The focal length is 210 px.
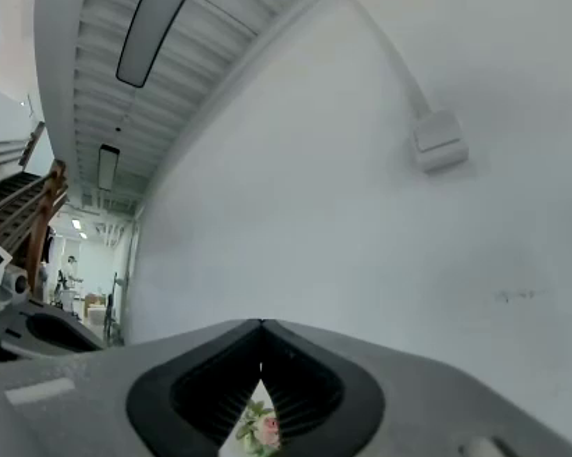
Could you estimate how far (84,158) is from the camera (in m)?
1.976

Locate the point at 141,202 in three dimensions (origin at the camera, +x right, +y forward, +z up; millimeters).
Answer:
(-2277, 2808, 396)

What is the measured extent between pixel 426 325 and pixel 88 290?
15.868ft

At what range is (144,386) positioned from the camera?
38 millimetres

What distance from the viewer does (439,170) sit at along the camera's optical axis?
1.020ft

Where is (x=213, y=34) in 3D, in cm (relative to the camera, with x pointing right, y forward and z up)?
(-42.6, 96.7, 124.2)

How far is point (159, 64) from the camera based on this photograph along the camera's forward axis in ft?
3.587

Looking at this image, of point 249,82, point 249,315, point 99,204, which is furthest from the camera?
point 99,204

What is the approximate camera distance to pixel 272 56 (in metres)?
0.799

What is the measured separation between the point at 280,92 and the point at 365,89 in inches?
14.50

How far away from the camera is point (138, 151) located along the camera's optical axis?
2.051 metres

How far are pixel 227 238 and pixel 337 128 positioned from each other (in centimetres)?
52.1

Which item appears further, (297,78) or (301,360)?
(297,78)

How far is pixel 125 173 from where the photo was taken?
8.190ft

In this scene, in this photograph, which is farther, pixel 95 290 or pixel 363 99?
pixel 95 290

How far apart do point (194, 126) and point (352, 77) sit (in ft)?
4.663

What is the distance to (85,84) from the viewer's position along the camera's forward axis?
1.036 meters

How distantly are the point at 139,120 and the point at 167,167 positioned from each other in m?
0.562

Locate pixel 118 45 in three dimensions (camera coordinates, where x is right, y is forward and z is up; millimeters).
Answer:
(-1110, 848, 1266)

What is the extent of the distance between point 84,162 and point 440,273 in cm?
368.0

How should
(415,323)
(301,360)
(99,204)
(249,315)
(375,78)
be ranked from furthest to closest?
1. (99,204)
2. (249,315)
3. (375,78)
4. (415,323)
5. (301,360)

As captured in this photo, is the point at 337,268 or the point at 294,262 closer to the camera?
the point at 337,268

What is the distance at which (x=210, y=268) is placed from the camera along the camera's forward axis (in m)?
0.800
